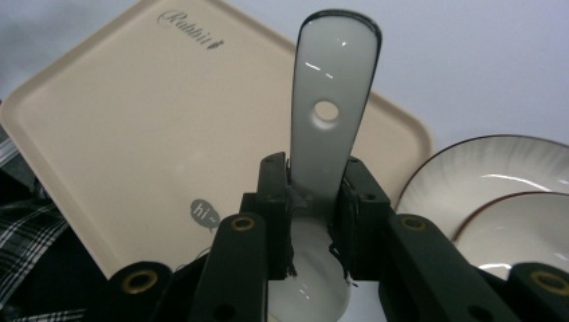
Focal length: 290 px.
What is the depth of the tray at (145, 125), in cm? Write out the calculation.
True span: about 26.7 cm
Edge pixels: (59, 206), (288, 42)
Span in the image = sqrt((288 - 59)^2 + (206 - 42)^2) = 282 px
Distance from the camera = focal length * true span / span in the image = 290 * 26.7 / 282 = 27.5 cm
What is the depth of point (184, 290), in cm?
6.2
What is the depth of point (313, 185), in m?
0.088
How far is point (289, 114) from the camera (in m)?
0.276
